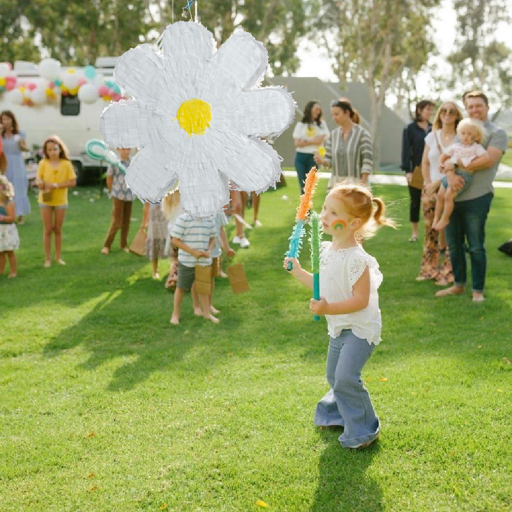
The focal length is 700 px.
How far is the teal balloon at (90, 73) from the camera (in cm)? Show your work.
Edge pixels: (90, 65), (90, 79)
Real span: about 26.6 cm
Apparent span = 79 - 65 = 14 px
Distance from the camera = focal length * real span / apparent span = 700 * 26.6 / 14 = 1330.0 cm
